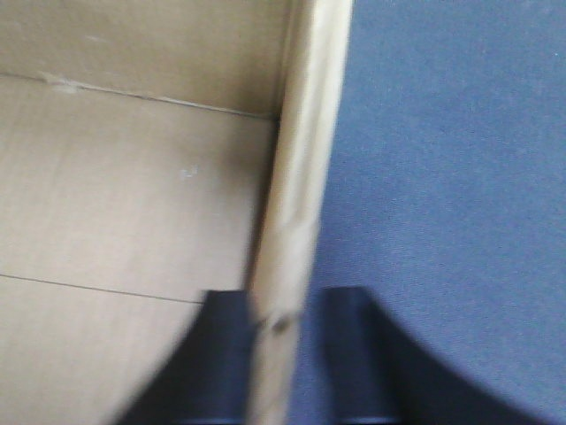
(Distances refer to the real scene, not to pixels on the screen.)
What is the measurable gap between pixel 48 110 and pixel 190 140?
10.5cm

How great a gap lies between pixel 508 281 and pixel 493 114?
132mm

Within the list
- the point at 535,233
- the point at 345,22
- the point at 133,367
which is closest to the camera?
the point at 345,22

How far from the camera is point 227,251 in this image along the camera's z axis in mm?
288

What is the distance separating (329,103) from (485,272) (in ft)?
0.85

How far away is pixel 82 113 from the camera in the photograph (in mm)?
318

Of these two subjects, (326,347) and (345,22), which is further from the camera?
(345,22)

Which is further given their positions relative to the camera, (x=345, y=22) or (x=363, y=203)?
(x=363, y=203)

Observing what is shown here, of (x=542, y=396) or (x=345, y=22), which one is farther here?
(x=542, y=396)

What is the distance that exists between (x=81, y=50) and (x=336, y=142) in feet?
0.62

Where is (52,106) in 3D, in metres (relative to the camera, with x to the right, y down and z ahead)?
(-0.166, -0.066, 0.319)

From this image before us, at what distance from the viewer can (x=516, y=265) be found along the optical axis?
327 millimetres

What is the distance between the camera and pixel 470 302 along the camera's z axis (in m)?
0.32

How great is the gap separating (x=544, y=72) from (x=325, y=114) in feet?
1.08

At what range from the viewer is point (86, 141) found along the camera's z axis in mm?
313

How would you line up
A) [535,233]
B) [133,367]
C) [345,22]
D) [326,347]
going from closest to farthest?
[326,347]
[345,22]
[133,367]
[535,233]

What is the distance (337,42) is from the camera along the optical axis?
12.4cm

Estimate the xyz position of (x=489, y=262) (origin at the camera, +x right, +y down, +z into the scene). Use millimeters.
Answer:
(154, 48, 328)

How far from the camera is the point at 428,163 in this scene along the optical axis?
1.127 ft

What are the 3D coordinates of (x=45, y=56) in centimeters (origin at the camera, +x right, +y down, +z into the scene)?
(-15.4, -9.3, 28.7)

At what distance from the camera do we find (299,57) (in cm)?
12.7

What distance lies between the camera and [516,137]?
35.1 cm

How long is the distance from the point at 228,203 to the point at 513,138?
0.23 meters
